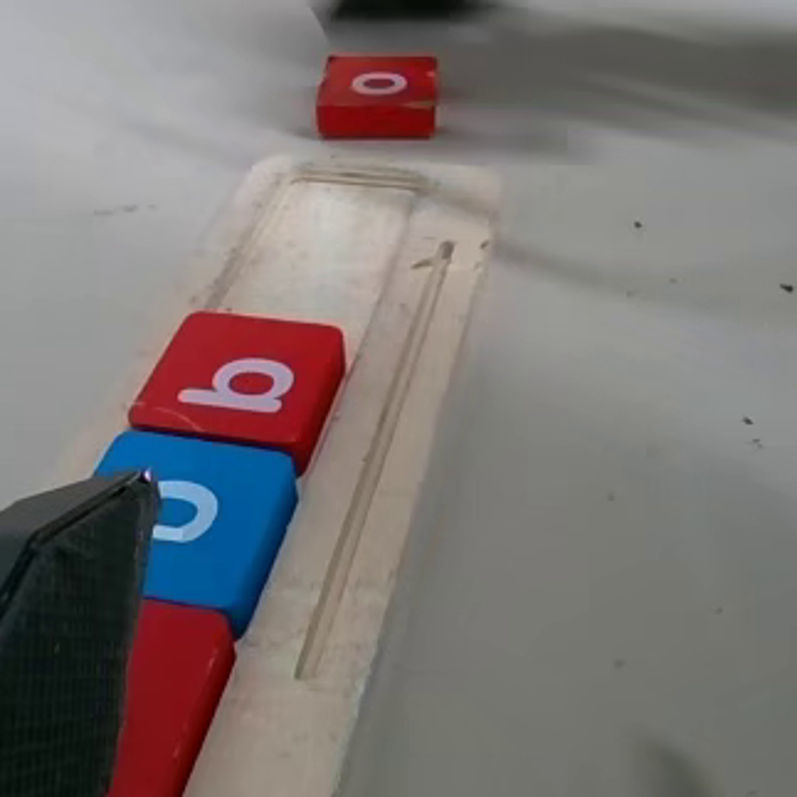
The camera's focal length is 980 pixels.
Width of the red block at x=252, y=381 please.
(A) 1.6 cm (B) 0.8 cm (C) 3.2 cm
C

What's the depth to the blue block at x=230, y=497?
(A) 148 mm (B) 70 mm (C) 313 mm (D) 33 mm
A

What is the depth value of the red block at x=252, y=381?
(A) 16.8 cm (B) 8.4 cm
A

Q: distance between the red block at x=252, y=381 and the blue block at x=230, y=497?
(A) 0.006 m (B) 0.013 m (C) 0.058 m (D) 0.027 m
D

